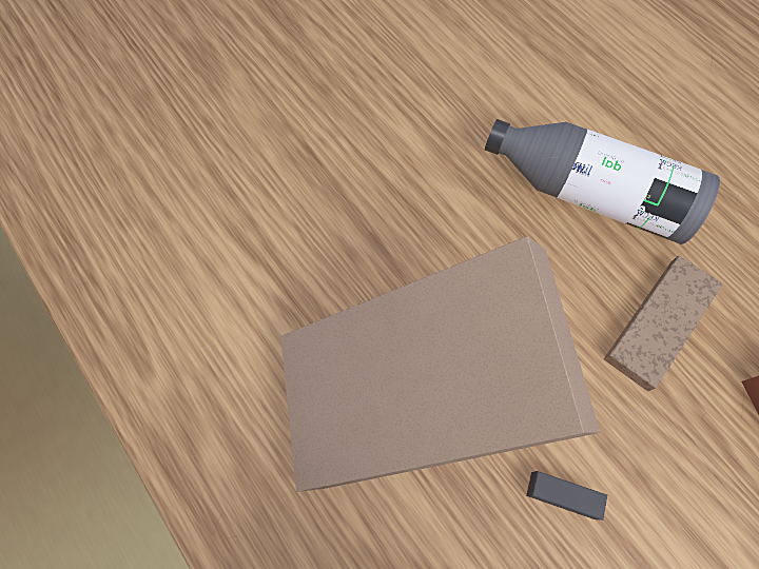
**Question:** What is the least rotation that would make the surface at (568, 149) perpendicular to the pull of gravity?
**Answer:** 18°

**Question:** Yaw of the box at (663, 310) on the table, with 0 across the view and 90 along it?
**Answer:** 50°

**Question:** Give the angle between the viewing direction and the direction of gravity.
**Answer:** 22°

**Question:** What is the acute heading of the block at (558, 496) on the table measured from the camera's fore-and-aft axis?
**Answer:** 72°

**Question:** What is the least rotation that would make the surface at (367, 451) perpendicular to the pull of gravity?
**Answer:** 36°

